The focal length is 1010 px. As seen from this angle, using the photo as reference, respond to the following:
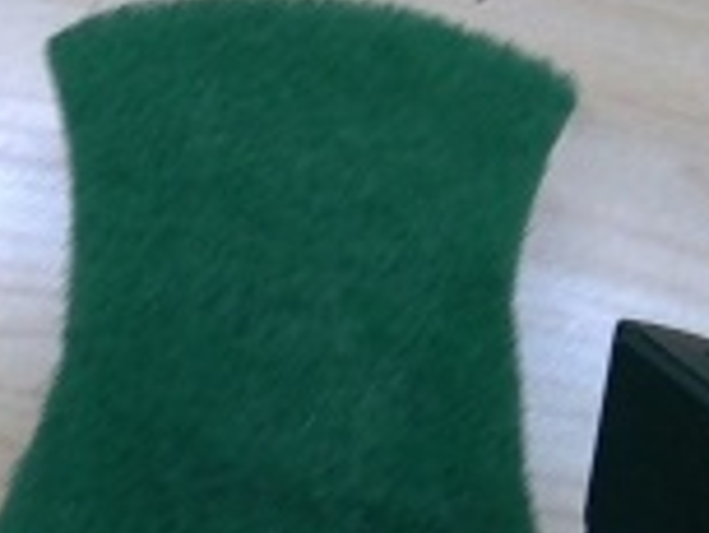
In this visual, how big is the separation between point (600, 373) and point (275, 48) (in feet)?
0.232

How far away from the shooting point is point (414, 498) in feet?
0.409

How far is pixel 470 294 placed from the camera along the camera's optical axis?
0.135 metres

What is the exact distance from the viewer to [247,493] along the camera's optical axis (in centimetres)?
12.2

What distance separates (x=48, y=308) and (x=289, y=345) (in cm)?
4.9

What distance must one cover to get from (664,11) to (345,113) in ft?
0.241

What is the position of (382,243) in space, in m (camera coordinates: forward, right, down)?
(0.136, 0.003, -0.003)

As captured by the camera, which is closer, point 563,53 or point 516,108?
point 516,108

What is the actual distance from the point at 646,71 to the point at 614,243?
32 millimetres

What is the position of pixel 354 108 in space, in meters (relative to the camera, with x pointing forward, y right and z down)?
(0.143, -0.001, -0.022)

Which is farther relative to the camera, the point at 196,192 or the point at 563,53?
the point at 563,53

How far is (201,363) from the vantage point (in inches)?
5.02

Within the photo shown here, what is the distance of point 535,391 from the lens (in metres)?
0.161

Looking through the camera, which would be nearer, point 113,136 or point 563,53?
point 113,136

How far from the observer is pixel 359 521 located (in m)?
0.123

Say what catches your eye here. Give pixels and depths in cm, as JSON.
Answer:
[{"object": "green sponge", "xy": [298, 373], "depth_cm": 12.8}]

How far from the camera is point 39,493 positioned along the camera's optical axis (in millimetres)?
121

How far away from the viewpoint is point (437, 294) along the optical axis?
5.30 inches
